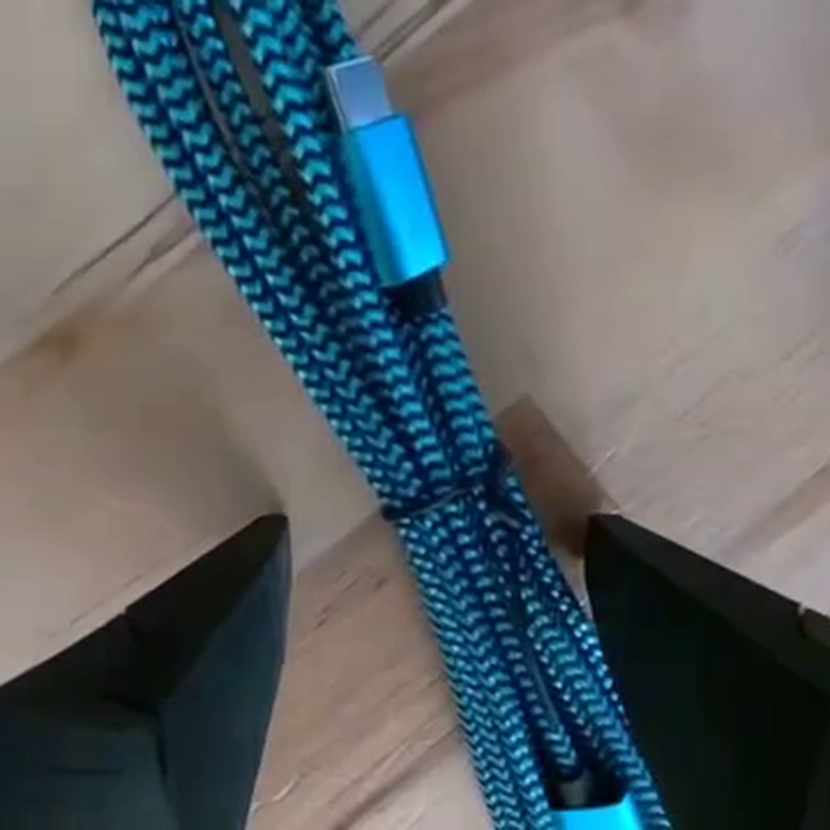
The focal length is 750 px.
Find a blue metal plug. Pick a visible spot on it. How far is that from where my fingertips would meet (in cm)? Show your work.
Where the fingertips would meet: at (452, 543), depth ≈ 10.9 cm
Blue metal plug: at (388, 197), depth ≈ 8.3 cm
Forward = object depth - fingertip depth = 8.3 - 10.9 = -2.6 cm
Right of the fingertips ≈ -1.0 cm
Down from the fingertips ≈ -4.3 cm
Straight-line distance = √(forward² + right² + down²) = √((-2.6)² + (-1.0)² + (-4.3)²) = 5.1 cm
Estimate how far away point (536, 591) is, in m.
0.10
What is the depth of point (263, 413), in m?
0.10
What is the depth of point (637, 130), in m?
0.09
